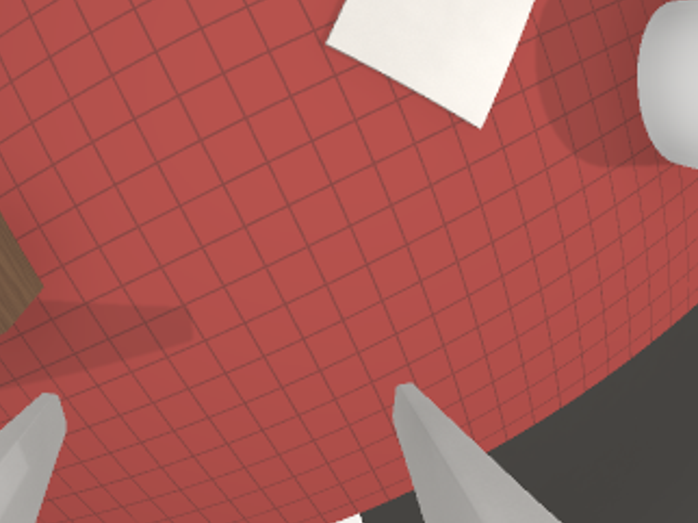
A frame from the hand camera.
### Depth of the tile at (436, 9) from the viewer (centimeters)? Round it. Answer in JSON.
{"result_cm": 16}

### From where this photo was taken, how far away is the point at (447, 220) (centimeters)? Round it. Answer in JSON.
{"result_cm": 20}

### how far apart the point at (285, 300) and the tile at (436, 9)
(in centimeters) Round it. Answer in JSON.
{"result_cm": 13}

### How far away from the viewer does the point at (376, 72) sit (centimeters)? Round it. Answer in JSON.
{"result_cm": 17}

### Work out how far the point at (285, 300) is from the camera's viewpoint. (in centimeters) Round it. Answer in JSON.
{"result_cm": 19}

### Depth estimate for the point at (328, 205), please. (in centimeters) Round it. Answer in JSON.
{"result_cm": 18}

